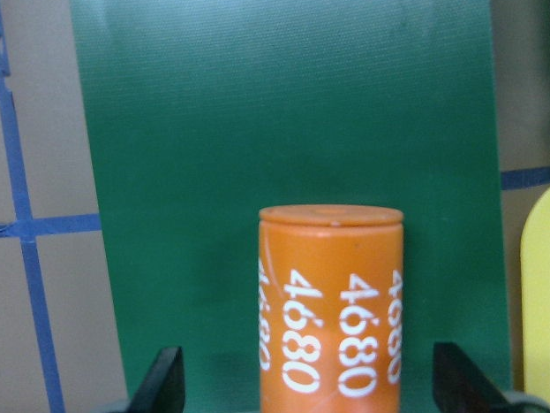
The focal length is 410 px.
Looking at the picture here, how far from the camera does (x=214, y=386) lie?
16.3cm

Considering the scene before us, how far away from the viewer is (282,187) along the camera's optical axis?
0.15 meters

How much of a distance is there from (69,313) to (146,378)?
14.7cm

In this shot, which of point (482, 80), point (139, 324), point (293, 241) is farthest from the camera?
point (139, 324)

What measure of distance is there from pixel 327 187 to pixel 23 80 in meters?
0.19

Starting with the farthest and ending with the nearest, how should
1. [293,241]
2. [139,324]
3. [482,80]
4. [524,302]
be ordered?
[524,302] > [139,324] > [482,80] > [293,241]

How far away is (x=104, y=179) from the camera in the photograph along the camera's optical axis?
6.20 inches

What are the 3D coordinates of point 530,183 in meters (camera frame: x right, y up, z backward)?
(0.128, 0.012, -0.205)

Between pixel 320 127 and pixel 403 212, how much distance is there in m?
0.04

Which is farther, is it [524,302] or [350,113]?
[524,302]

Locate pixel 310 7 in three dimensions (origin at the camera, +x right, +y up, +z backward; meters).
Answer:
(0.012, 0.070, -0.145)

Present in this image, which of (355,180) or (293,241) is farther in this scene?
(355,180)

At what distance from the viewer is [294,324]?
4.83 inches

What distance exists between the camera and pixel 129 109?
0.15 metres

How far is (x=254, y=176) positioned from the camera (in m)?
0.15

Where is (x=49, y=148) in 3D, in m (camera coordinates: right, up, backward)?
(-0.129, 0.033, -0.235)

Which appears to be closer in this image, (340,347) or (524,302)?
(340,347)

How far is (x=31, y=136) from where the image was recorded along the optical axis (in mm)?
236

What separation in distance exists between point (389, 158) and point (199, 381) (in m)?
0.11

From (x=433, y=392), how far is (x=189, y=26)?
159 mm

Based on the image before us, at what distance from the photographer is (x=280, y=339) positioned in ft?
0.41

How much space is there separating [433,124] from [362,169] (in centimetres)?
2.9

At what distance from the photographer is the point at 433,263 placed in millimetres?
149
